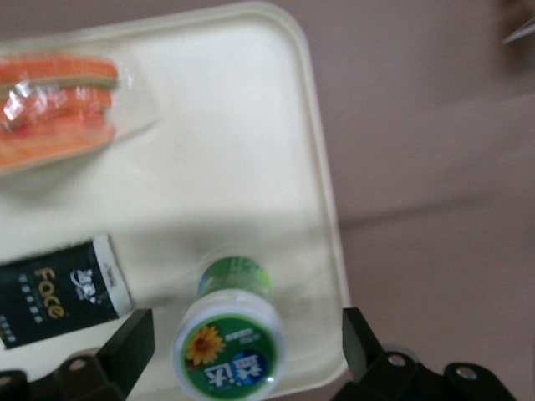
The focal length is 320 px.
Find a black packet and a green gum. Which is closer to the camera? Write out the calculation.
Black packet: pixel (58, 289), depth ≈ 19.7 cm
Green gum: pixel (228, 344), depth ≈ 15.5 cm
Compare the depths: 15.5 < 19.7
Closer to the camera: green gum
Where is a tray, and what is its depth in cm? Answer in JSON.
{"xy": [242, 159], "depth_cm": 22.4}
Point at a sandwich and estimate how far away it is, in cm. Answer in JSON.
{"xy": [58, 104], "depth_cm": 16.8}
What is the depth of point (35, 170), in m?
0.214
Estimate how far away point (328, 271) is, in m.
0.238
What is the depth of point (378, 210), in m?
0.237
